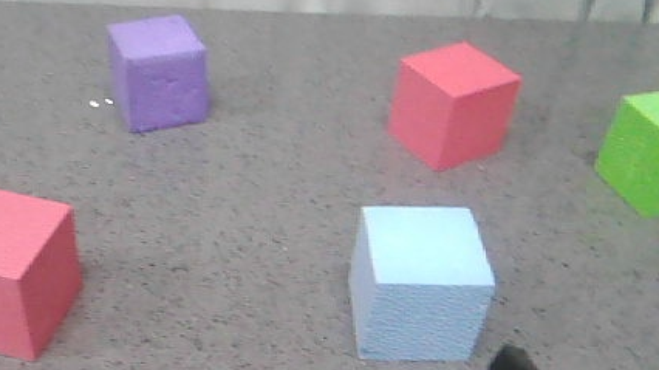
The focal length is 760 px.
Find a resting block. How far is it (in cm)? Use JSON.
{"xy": [455, 92], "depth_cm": 50.4}
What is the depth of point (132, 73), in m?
0.531
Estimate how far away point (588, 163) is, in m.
0.555
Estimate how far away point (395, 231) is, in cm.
39.8
